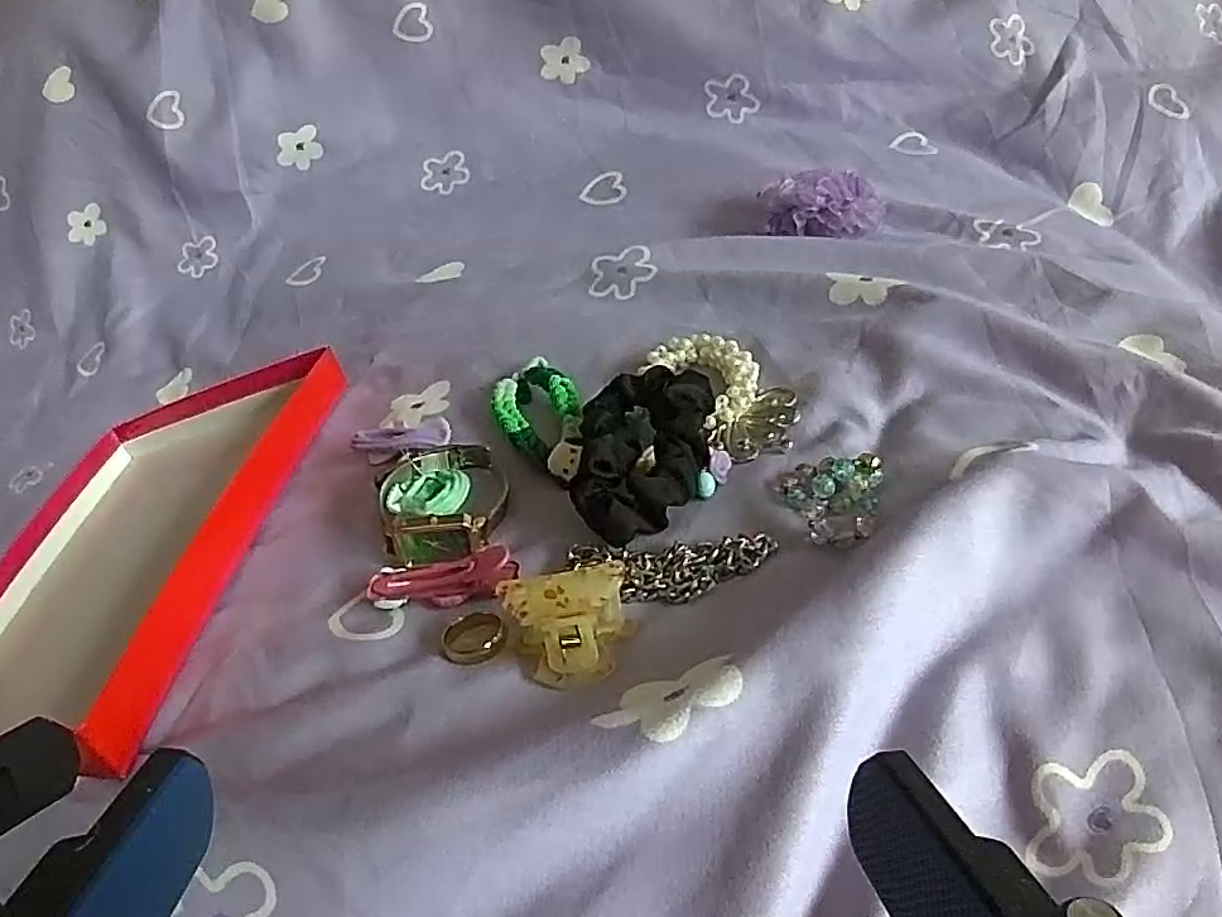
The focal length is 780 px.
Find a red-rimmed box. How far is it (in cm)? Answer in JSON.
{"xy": [80, 630], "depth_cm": 37.0}
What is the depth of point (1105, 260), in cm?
33.9
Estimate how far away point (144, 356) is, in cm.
61.7
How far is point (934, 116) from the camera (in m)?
0.49
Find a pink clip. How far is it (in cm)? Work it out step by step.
Pixel: (465, 579)
Edges: (369, 599), (517, 566)
Size in pixels = sqrt((517 - 369)^2 + (599 - 566)^2) = 152 px
True size ≈ 6.0 cm
Distance = focal length * true size / size in pixels = 780 * 6.0 / 152 = 30.8 cm
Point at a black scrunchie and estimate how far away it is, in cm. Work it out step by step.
Pixel: (654, 408)
Edges: (581, 444), (706, 467)
Size in pixels = sqrt((706 - 581)^2 + (467 - 444)^2) = 127 px
True size ≈ 4.8 cm
Distance = focal length * true size / size in pixels = 780 * 4.8 / 127 = 29.5 cm
